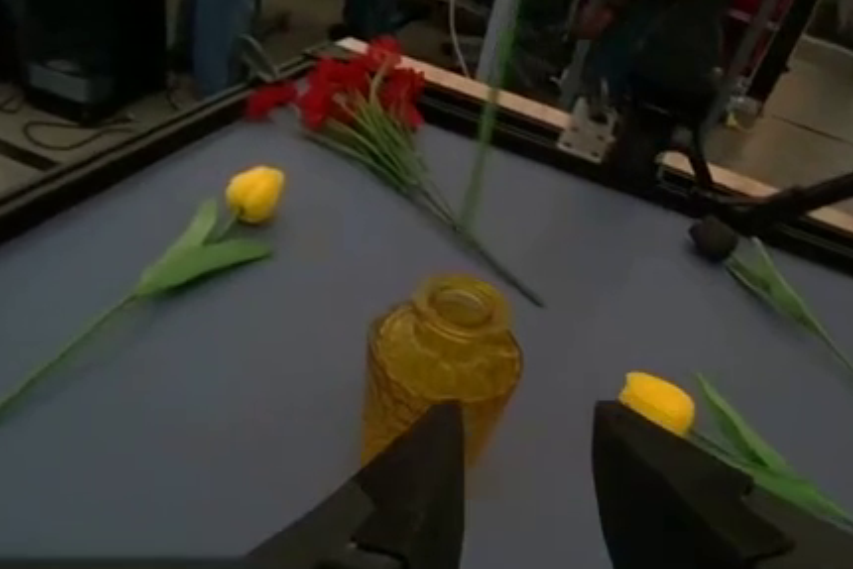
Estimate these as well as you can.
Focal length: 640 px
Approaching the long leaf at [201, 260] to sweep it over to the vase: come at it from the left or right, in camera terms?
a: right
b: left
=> b
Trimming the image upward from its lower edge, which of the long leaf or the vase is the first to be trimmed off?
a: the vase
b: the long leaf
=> a
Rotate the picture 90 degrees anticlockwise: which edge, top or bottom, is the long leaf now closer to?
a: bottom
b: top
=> a
